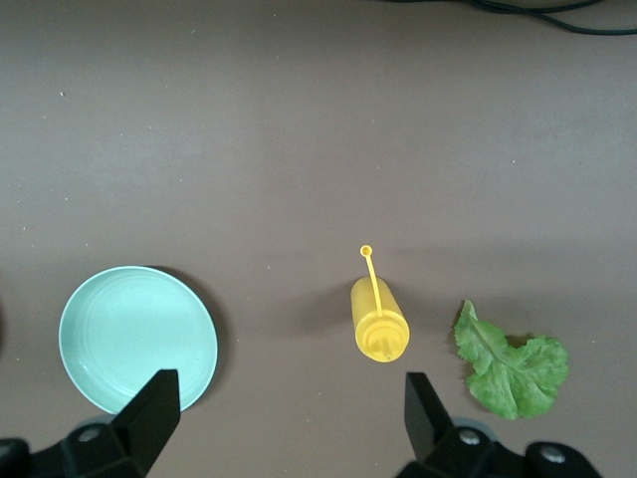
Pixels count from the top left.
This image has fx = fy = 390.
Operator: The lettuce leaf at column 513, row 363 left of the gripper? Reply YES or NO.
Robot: NO
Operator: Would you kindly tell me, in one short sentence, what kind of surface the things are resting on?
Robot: They are on a plain, greyish-brown flat surface.
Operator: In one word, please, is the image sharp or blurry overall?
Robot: Sharp
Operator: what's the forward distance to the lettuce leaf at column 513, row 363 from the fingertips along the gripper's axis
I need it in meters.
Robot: 0.283 metres
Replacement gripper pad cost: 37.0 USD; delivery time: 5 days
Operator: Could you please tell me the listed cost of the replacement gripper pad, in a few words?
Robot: 37.0 USD
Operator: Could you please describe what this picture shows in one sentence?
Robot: A light turquoise plate, a small yellow squeeze bottle and a green lettuce leaf lie spread out, with black gripper fingers at the bottom edge and dark cables at the top right.
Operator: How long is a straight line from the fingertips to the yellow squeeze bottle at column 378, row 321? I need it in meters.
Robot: 0.178 metres
